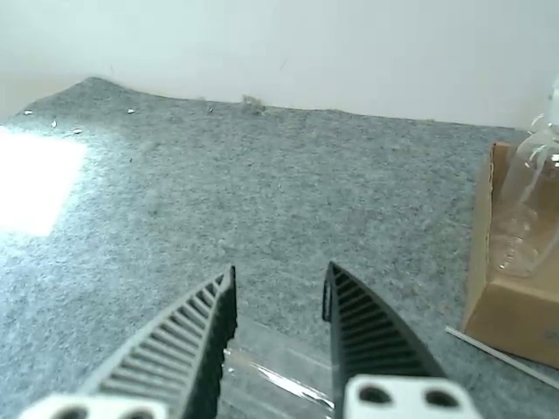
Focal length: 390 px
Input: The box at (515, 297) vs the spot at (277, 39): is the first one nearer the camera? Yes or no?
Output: yes
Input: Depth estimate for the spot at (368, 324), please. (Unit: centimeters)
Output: 9.4 cm
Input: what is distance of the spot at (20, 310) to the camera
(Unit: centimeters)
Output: 32.5 cm
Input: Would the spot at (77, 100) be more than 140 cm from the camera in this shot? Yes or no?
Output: no
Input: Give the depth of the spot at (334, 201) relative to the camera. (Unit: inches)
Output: 16.0 in
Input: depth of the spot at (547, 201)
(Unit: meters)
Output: 0.340 m
